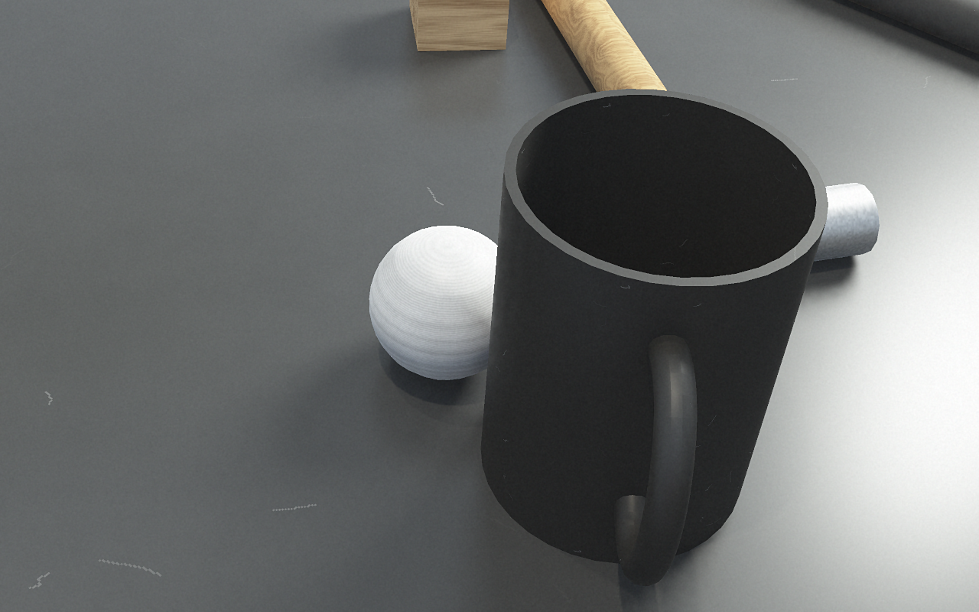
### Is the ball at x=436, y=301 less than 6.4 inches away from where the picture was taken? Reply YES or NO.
NO

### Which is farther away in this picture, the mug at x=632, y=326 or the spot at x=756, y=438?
the spot at x=756, y=438

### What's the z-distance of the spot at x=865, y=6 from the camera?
23.5 inches

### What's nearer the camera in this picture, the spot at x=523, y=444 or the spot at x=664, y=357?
the spot at x=664, y=357

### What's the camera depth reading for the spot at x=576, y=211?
14.1 inches

